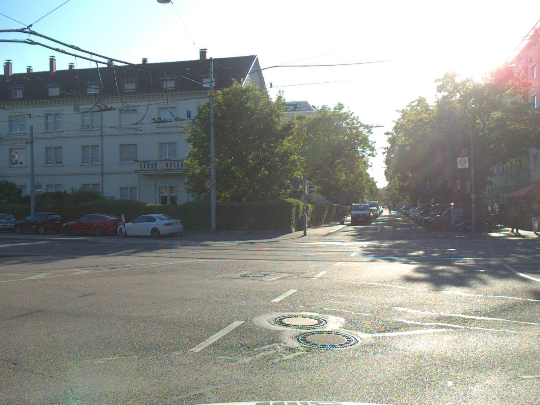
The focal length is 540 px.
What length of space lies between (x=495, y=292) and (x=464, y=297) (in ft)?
2.47

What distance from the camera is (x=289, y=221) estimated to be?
3412 centimetres

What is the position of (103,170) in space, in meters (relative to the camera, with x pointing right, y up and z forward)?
(-17.78, 3.24, 58.10)

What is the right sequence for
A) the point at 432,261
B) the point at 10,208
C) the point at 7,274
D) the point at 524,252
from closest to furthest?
1. the point at 7,274
2. the point at 432,261
3. the point at 524,252
4. the point at 10,208

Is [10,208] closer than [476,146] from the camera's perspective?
No

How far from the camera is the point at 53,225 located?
1540 inches

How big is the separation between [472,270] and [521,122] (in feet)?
73.3

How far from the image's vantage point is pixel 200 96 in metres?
55.9

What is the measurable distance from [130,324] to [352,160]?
6602 cm

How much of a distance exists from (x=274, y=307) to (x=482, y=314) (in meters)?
2.97

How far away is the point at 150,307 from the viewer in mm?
7928

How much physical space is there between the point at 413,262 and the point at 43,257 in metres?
12.1

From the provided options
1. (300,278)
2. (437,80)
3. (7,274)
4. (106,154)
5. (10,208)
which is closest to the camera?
(300,278)

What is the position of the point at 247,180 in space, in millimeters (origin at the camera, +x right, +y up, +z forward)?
(-1749, 1625, 42470)

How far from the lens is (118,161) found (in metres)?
57.7

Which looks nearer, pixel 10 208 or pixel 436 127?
pixel 436 127

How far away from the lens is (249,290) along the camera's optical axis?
385 inches

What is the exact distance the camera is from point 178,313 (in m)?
7.61

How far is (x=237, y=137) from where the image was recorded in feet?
122

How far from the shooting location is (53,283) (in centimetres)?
1089

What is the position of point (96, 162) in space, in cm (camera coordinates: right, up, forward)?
(-1872, 406, 5859)

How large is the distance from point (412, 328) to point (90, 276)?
8.19 m

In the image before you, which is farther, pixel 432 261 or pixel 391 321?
pixel 432 261
